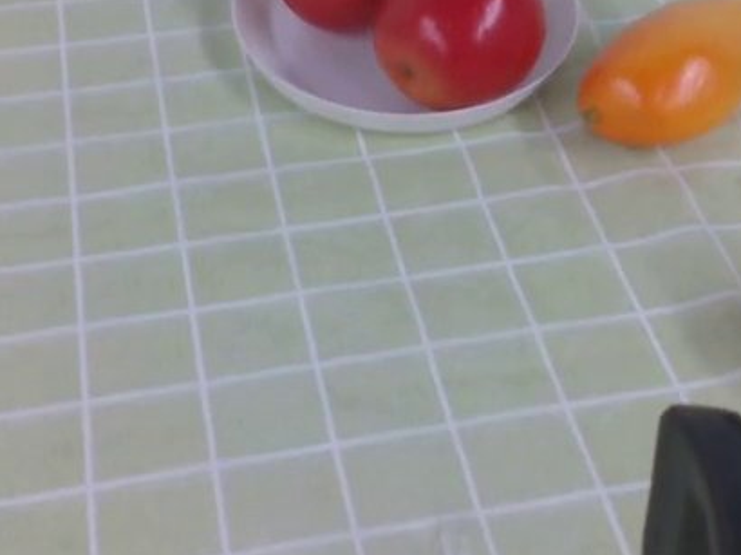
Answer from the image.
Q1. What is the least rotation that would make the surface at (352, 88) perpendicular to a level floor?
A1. 89°

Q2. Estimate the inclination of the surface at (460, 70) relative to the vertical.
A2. 10°

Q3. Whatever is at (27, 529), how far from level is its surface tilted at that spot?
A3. 0°

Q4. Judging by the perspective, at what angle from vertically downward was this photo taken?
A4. 40°

